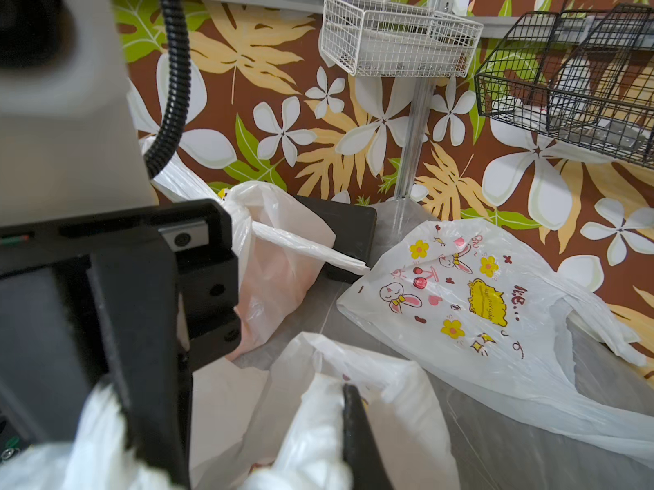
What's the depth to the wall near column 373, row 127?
Depth: 70.9 centimeters.

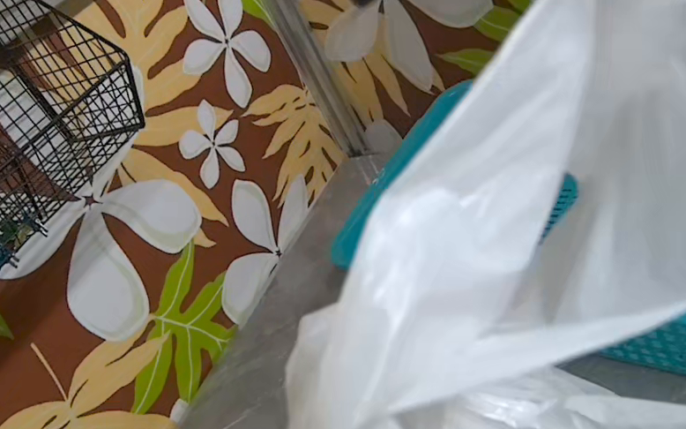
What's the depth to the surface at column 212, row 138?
Depth: 74.4 centimeters.

